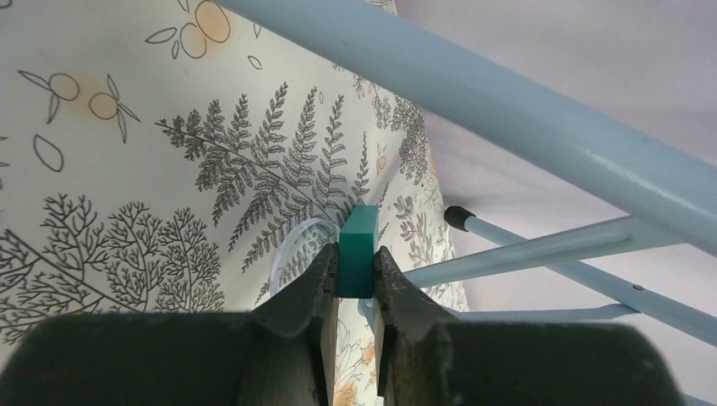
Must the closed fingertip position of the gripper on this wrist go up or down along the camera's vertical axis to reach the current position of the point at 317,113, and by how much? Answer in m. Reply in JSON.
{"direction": "up", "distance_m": 0.061}

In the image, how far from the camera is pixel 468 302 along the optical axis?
482 millimetres

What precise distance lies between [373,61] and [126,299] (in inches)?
4.02

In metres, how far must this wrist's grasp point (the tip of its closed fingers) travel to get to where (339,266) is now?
0.016

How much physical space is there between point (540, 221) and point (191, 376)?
0.307 metres

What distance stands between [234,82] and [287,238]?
7.0 centimetres

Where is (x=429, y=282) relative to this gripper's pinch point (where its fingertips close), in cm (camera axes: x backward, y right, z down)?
(-1.1, 3.3, 1.4)

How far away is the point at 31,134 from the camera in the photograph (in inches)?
3.34

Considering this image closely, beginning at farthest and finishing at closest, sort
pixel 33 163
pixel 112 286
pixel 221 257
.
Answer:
pixel 221 257 → pixel 112 286 → pixel 33 163

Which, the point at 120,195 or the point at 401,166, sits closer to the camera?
the point at 120,195

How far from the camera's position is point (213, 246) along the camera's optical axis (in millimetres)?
133

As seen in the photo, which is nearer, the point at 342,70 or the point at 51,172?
the point at 51,172

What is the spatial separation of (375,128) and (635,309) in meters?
0.173

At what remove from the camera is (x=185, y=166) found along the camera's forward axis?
118 mm

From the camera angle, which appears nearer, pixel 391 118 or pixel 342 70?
pixel 342 70

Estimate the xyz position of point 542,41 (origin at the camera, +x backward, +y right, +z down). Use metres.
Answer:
(-0.184, 0.093, -0.085)

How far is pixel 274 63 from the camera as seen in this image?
139mm

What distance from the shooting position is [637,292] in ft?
0.643

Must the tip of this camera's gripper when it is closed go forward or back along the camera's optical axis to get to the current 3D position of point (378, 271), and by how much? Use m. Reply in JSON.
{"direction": "back", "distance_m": 0.037}

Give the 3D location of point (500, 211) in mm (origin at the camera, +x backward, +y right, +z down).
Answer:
(-306, 119, 4)

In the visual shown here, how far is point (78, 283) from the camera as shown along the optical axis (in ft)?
0.324

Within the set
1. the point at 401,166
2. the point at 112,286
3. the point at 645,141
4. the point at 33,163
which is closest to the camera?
the point at 645,141

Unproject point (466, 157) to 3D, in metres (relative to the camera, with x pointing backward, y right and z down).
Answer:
(-0.278, 0.081, -0.038)

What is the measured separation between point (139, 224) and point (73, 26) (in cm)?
5.4

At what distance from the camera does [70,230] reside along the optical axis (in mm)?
95

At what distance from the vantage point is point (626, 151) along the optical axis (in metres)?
0.061

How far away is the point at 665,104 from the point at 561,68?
53mm
